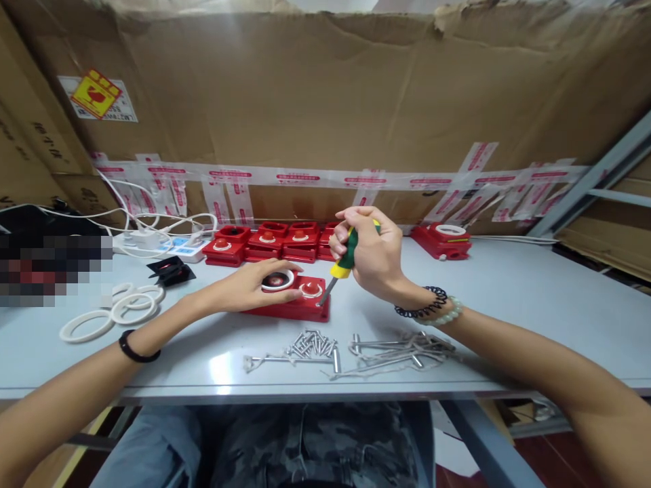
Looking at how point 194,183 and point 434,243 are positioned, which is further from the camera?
point 434,243

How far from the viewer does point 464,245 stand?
488mm

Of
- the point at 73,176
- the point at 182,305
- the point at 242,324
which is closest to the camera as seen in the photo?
the point at 182,305

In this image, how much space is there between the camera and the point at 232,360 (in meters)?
0.237

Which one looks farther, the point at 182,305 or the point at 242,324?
the point at 242,324

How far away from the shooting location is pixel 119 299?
0.277m

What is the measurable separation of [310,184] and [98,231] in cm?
49.1

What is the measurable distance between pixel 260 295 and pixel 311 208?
29.9 cm

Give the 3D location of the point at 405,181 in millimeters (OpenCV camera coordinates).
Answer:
(155, -163, 447)

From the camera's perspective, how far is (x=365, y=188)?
0.442 metres

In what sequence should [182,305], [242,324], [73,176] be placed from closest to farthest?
[182,305]
[242,324]
[73,176]

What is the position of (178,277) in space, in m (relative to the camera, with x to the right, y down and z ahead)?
(-0.262, 0.079, 0.349)

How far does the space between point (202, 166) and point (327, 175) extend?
0.241 m

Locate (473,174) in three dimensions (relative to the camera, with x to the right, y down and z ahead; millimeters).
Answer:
(283, -180, 457)

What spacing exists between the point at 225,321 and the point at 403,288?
240 millimetres

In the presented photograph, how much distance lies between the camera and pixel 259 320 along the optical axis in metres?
0.291

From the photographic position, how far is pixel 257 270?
266mm

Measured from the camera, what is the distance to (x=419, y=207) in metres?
0.528

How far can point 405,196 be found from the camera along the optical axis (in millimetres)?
488

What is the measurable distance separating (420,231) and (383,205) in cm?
13.0

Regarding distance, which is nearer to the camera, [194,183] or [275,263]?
[275,263]

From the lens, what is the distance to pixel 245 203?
0.452 meters

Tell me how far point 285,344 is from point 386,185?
1.328 ft
